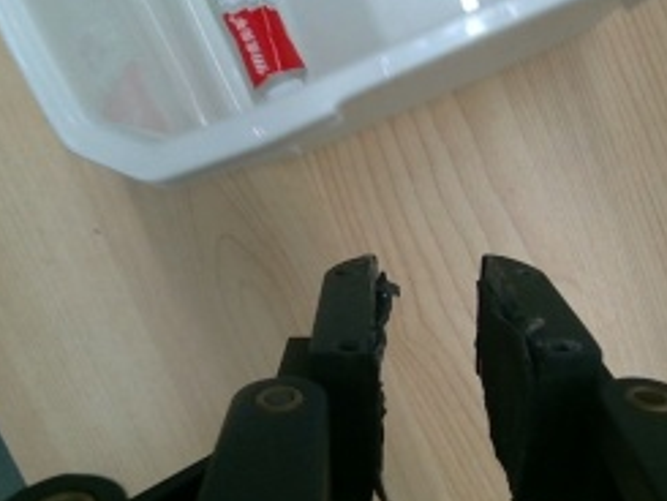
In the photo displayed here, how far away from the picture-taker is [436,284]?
0.795 feet

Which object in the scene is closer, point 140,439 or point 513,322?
point 513,322

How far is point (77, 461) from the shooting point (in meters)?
0.262

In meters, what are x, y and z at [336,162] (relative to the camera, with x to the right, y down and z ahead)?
(0.002, -0.036, 0.242)

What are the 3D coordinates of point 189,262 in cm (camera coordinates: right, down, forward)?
(-5.9, 0.5, 25.0)

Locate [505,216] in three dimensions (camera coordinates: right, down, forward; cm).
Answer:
(7.0, -1.4, 23.8)

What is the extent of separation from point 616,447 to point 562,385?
11mm

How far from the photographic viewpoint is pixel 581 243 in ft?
0.775

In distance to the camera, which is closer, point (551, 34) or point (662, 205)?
point (551, 34)

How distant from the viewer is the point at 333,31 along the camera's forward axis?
9.34 inches

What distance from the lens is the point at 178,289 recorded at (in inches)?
9.91

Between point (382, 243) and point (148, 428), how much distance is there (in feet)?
0.420

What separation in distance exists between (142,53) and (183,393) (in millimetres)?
140

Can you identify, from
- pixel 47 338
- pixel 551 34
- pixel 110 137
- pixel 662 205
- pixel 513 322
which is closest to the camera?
pixel 513 322

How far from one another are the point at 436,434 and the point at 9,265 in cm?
19.3

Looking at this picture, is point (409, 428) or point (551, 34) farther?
point (409, 428)

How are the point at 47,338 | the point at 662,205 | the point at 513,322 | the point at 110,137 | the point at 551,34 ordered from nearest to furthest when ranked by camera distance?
the point at 513,322 → the point at 110,137 → the point at 551,34 → the point at 662,205 → the point at 47,338

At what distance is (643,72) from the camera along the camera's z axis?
0.229m

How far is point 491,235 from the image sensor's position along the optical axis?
0.239 metres

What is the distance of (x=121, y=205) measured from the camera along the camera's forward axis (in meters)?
0.251

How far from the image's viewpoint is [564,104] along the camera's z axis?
0.232 metres

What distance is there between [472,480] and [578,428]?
0.191 metres

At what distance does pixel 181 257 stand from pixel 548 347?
0.198 metres
